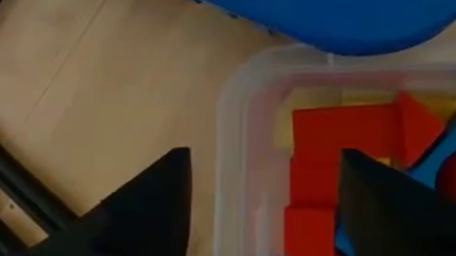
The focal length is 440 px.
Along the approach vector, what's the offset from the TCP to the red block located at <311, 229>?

4.1 in.

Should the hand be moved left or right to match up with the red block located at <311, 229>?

Right.

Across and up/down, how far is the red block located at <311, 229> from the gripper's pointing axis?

Right: 1.4 in, down: 3.9 in.

